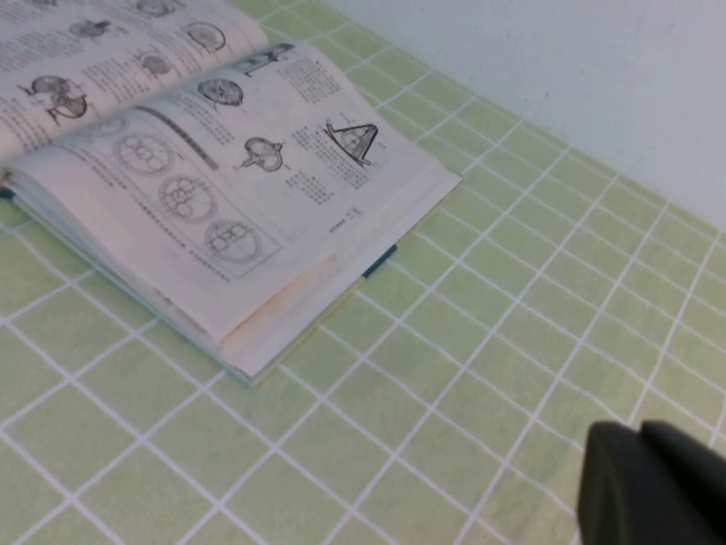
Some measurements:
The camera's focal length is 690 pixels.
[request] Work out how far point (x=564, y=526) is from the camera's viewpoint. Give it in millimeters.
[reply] 354 millimeters
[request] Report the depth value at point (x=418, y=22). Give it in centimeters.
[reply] 64.2 centimeters
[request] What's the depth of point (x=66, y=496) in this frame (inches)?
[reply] 11.7 inches
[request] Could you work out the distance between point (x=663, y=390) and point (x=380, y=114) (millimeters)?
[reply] 305 millimeters
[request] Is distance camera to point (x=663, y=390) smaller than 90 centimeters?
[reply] yes
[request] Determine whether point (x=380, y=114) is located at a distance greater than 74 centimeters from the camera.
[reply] no
